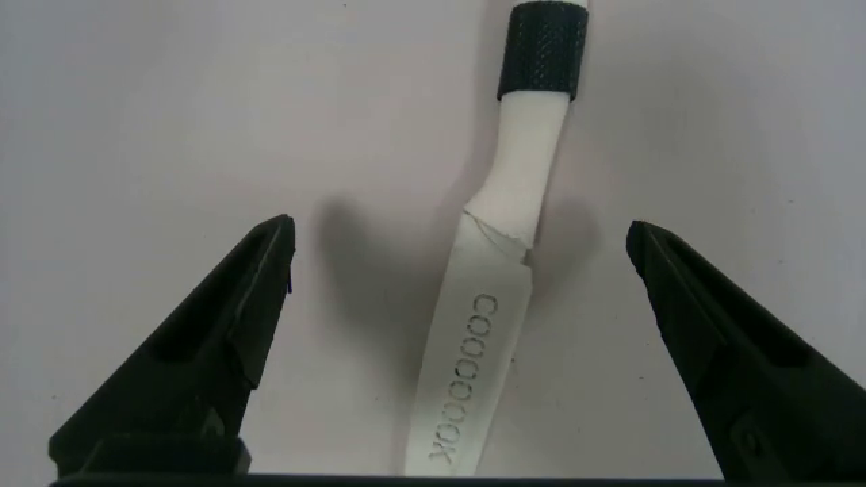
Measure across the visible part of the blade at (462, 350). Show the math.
True size: about 2.9 cm
Edge pixels: (428, 341), (508, 363)
Apparent size = sqrt((508 - 428)^2 + (363 - 341)^2) = 83 px
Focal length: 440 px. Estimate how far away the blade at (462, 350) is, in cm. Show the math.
Depth = focal length * true size / apparent size = 440 * 2.9 / 83 = 15.4 cm
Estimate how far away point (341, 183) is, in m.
0.165
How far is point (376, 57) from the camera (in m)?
0.166
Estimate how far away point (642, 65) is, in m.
0.166
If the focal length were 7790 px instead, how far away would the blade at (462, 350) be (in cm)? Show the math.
Depth = focal length * true size / apparent size = 7790 * 2.9 / 83 = 272.2 cm
